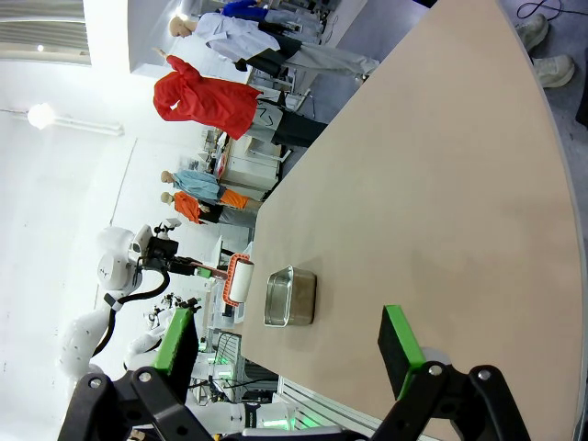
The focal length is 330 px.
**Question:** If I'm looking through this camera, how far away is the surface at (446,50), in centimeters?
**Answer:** Depth: 38.9 centimeters.

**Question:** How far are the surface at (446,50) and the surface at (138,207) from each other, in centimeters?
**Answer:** That's roughly 534.8 centimeters.

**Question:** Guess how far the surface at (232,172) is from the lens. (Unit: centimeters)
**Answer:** The depth is 466.8 centimeters.

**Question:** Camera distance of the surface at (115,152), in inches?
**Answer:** Roughly 195.1 inches from the viewpoint.

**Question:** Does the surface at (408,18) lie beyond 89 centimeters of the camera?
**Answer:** yes

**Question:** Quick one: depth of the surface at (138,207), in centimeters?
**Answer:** It's 497.7 centimeters away.

